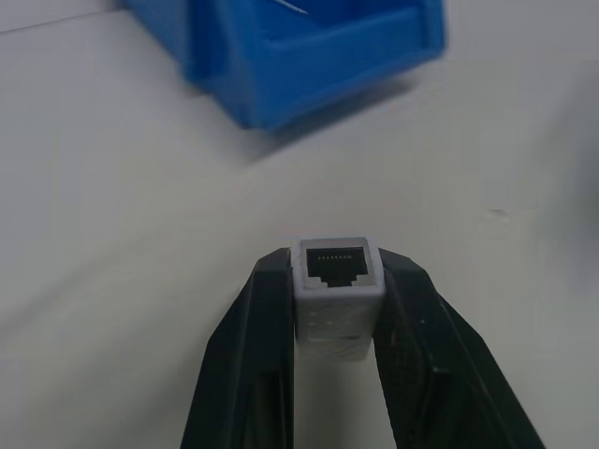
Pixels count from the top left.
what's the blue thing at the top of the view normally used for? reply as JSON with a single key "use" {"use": "storing and sorting small parts"}
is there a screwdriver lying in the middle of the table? no
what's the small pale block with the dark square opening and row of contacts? an RJ45 Ethernet coupler
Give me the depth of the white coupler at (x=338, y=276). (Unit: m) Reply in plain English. Roughly 0.078 m.
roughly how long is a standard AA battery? A standard AA battery is about 50 mm long.
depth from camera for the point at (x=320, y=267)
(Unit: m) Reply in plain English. I'd say 0.080 m.
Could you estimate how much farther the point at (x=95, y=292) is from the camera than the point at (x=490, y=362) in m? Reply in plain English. Roughly 0.054 m.
